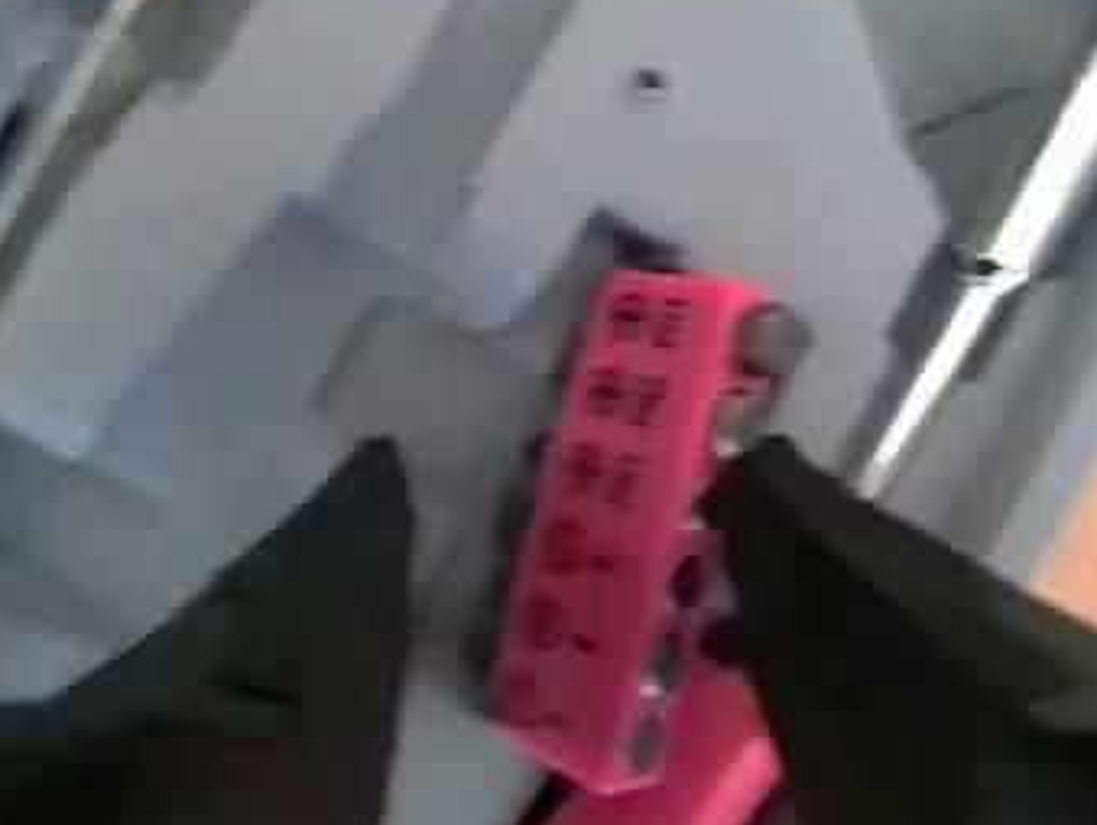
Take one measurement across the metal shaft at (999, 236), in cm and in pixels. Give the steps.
Real size ≈ 1.0 cm
Edge pixels: (974, 218), (1043, 267)
Size in pixels = √((1043 - 974)² + (267 - 218)²) = 85 px
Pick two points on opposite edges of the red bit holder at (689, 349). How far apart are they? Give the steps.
Real size ≈ 5.2 cm
Edge pixels: (552, 765), (714, 278)
Size in pixels = √((714 - 552)² + (765 - 278)²) = 513 px
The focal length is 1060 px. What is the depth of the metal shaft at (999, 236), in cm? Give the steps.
Distance = focal length × real size / size in pixels = 1060 × 1.0 / 85 = 12.5 cm
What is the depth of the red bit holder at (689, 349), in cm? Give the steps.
Distance = focal length × real size / size in pixels = 1060 × 5.2 / 513 = 10.7 cm
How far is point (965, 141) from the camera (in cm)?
12.9
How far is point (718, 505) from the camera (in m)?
0.10
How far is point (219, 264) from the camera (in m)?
0.11
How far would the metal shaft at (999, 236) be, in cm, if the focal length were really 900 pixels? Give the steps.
Distance = focal length × real size / size in pixels = 900 × 1.0 / 85 = 10.6 cm
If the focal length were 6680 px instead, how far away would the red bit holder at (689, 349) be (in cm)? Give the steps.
Distance = focal length × real size / size in pixels = 6680 × 5.2 / 513 = 67.7 cm
